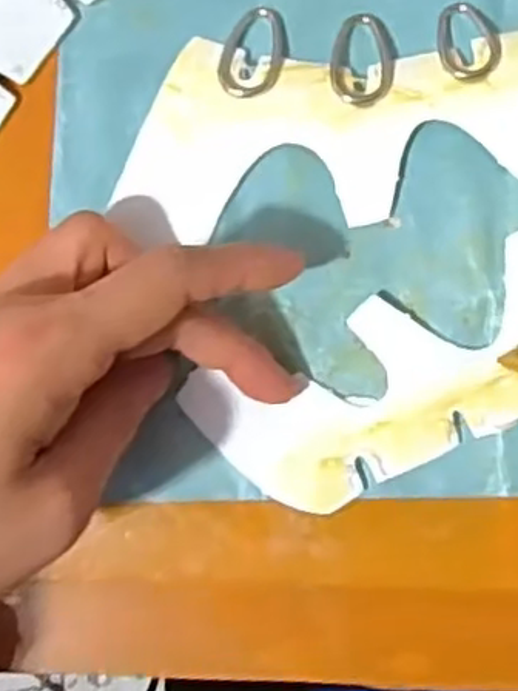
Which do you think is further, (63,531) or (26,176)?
(26,176)

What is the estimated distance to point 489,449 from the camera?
11.67 inches

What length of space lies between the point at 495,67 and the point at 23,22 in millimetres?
163

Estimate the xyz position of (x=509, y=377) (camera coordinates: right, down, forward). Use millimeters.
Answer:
(80, 10, 294)

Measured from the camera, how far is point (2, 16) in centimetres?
31.2

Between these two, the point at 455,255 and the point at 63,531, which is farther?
the point at 455,255

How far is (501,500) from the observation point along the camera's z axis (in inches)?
11.62

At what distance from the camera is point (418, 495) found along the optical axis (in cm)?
30.2

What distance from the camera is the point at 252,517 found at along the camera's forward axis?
0.304 meters

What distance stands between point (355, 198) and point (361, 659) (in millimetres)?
143

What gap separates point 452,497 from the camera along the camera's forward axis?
298 millimetres

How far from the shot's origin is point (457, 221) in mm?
297

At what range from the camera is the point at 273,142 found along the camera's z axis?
0.302 metres

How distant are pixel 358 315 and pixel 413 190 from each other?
4.5cm

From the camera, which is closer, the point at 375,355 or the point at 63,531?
the point at 63,531

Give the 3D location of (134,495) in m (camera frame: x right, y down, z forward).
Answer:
(-0.039, 0.046, 0.312)

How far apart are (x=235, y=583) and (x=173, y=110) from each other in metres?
0.153

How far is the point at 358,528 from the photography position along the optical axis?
30.2 cm

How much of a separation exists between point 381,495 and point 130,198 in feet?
0.414

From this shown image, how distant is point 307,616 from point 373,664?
0.082 feet

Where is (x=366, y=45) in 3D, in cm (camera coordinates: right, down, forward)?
(3.6, -10.2, 30.0)
